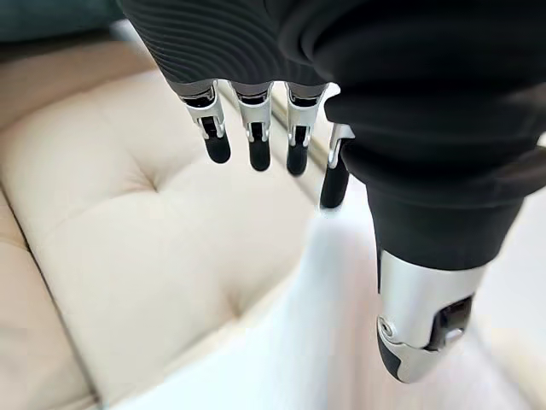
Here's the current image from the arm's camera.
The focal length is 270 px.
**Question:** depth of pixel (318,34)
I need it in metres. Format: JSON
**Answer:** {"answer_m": 0.052}

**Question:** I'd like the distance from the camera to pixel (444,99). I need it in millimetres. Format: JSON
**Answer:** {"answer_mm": 43}

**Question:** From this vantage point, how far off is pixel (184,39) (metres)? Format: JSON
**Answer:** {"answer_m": 0.070}

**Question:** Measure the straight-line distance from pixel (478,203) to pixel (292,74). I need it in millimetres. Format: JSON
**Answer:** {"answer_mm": 63}

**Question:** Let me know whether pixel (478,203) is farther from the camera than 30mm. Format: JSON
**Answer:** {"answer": true}

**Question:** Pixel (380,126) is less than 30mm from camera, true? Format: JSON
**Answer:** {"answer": false}

